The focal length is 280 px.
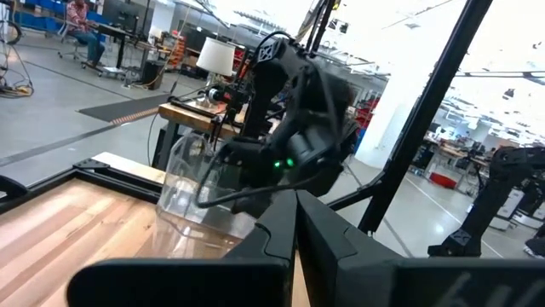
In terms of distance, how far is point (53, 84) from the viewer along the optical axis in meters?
4.05

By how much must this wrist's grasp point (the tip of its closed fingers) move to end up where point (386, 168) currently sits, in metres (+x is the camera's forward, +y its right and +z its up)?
(0.544, 0.256, -0.011)

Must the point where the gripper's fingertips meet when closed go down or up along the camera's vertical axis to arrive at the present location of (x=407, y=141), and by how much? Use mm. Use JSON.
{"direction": "up", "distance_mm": 50}

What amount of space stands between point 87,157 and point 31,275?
100.30 inches

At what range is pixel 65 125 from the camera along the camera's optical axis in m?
2.99

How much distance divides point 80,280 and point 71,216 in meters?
0.66

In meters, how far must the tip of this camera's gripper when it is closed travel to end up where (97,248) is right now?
0.54

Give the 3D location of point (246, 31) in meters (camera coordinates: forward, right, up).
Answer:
(5.086, -0.513, 2.288)

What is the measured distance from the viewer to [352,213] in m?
3.23

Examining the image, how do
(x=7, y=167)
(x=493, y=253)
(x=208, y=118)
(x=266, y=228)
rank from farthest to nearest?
(x=493, y=253)
(x=7, y=167)
(x=208, y=118)
(x=266, y=228)

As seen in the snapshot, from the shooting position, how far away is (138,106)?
437.9cm

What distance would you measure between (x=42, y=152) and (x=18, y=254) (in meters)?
2.53

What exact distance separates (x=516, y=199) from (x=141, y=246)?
5.98m

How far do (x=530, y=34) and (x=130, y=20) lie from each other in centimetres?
636.1

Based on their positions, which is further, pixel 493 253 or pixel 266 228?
pixel 493 253

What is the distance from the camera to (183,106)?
71.25 inches

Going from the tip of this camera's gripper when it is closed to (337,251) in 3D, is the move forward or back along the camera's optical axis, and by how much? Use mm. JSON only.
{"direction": "back", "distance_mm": 49}

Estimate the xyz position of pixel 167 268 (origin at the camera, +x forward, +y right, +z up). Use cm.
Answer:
(3.3, -1.3, -1.4)

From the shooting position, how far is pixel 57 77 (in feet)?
14.69

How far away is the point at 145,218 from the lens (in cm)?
62.6

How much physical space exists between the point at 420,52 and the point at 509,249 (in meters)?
3.34

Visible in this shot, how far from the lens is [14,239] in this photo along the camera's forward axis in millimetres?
459

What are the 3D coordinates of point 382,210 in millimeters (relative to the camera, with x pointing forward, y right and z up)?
(673, 266, -133)

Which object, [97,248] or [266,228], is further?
[97,248]

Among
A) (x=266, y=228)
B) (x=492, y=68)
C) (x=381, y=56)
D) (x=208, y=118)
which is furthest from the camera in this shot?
(x=381, y=56)

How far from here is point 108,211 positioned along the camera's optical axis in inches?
23.71

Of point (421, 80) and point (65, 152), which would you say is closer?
point (65, 152)
